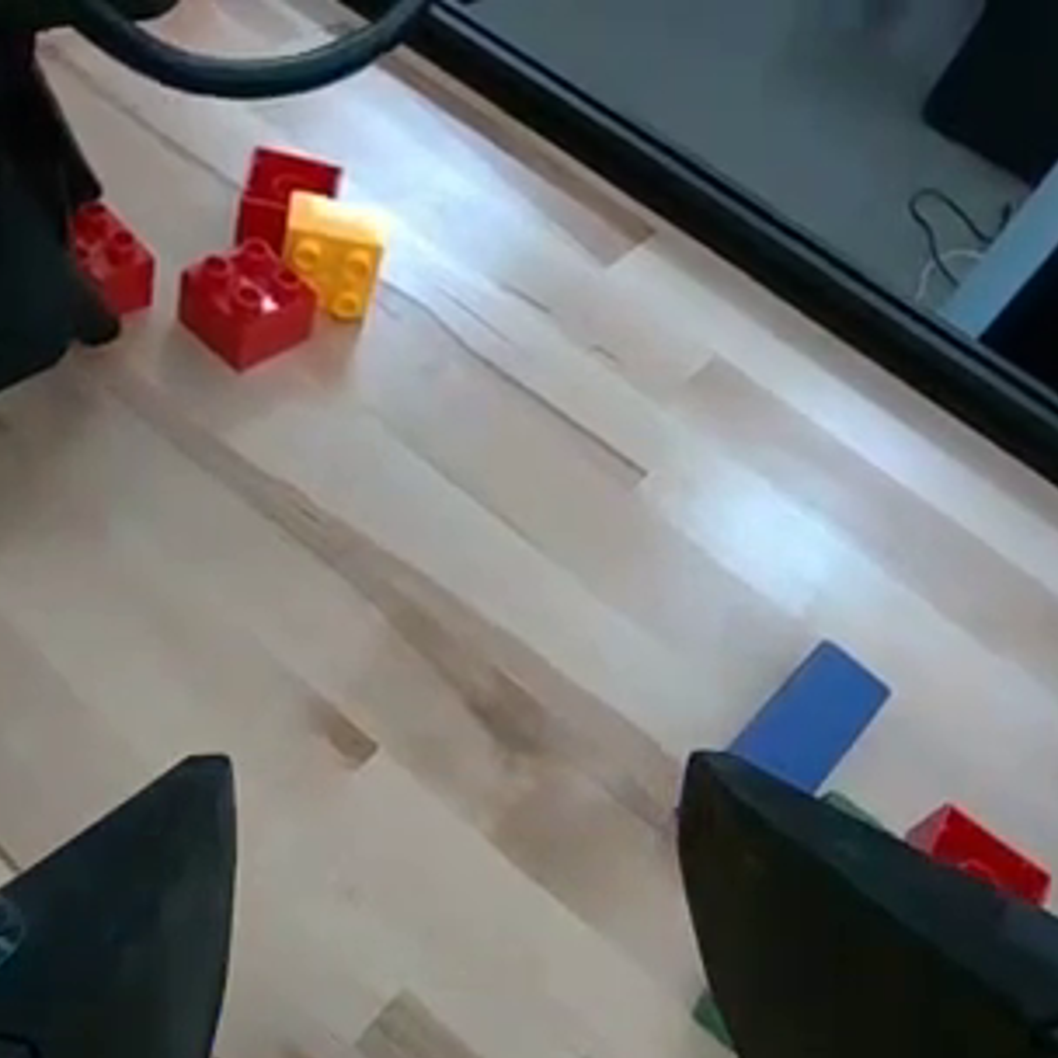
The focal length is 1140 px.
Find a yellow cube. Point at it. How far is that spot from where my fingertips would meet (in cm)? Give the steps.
Where the fingertips would meet: at (489, 810), depth ≈ 10.9 cm
Yellow cube: at (332, 241), depth ≈ 36.3 cm
Forward = object depth - fingertip depth = 36.3 - 10.9 = 25.4 cm
Right of the fingertips ≈ -2.6 cm
Down from the fingertips ≈ -13.9 cm
Total distance = sqrt(forward^2 + right^2 + down^2) = sqrt(25.4^2 + (-2.6)^2 + (-13.9)^2) = 29.1 cm
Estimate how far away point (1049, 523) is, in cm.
40.9
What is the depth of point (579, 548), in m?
0.354
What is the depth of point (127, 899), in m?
0.074
